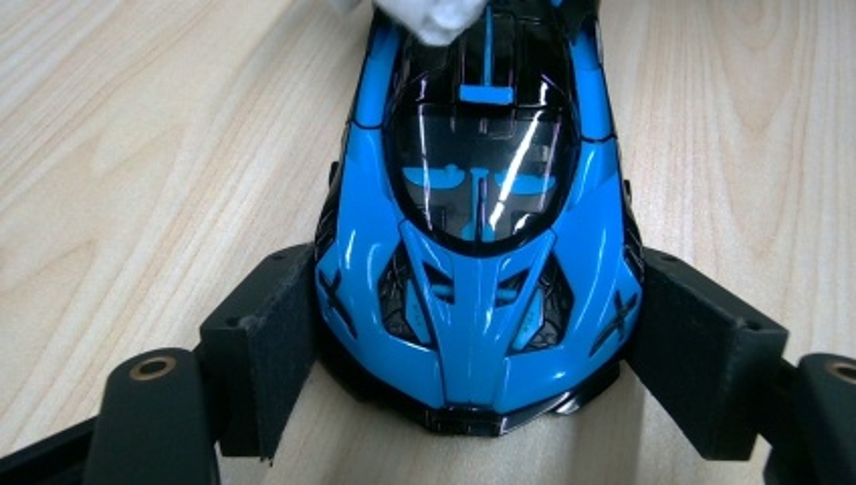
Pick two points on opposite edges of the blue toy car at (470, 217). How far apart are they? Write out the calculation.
Physical span ≈ 5.9 cm
Opposite edges: (322, 217), (632, 217)
Span in the image = 632 - 322 = 310 px
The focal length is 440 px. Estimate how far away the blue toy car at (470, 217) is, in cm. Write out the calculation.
Depth = focal length × physical span / span in the image = 440 × 5.9 / 310 = 8.4 cm
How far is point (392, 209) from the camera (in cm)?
8.2
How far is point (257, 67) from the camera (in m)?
0.145
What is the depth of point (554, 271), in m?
0.078
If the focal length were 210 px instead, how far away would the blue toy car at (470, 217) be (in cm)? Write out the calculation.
Depth = focal length × physical span / span in the image = 210 × 5.9 / 310 = 4.0 cm
